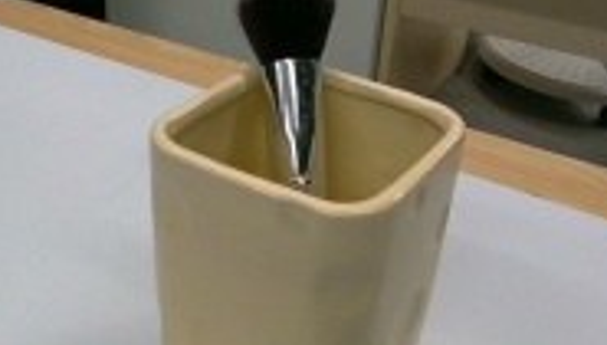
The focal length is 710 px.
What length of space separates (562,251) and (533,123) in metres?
1.484

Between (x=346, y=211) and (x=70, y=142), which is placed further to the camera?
(x=70, y=142)

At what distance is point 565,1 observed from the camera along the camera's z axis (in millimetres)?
1360

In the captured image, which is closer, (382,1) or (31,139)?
(31,139)

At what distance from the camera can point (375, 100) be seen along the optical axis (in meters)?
0.253

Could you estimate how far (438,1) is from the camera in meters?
1.485

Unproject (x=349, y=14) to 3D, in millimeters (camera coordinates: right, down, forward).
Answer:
(93, -330, 1548)

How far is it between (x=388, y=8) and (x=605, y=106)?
638 mm

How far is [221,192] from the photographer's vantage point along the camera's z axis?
199 mm

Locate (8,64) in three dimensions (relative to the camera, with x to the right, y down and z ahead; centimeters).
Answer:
(-21.8, -7.9, 51.4)

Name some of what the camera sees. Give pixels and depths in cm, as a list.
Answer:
- brush (287, 60): 24.5 cm

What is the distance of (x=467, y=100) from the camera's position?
1868 millimetres

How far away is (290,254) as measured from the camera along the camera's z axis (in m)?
0.196

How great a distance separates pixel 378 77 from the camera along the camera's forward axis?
5.200 ft

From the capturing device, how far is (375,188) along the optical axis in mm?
266

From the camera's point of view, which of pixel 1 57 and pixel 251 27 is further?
pixel 1 57

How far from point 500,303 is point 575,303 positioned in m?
0.035

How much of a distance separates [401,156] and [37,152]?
0.246 metres
